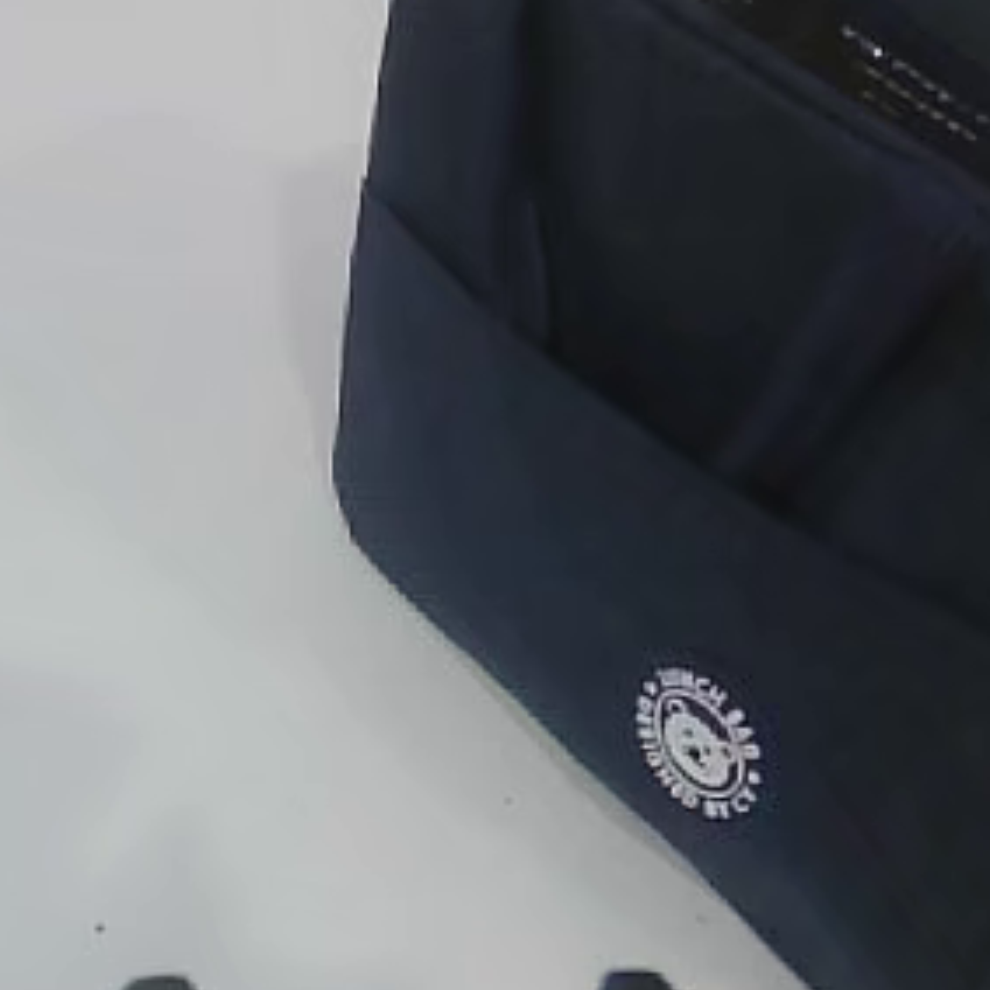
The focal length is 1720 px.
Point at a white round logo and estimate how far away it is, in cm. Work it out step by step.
Position in the image: (701, 743)
Edge pixels: (655, 672), (740, 813)
Apparent span = √((740 - 655)² + (813 - 672)²) = 165 px
Real span ≈ 3.5 cm
Distance = focal length × real span / apparent span = 1720 × 3.5 / 165 = 36.5 cm
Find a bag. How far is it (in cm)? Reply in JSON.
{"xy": [886, 456], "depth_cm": 30.5}
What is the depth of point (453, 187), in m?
0.379
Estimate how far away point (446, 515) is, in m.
0.422
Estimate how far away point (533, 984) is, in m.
0.380
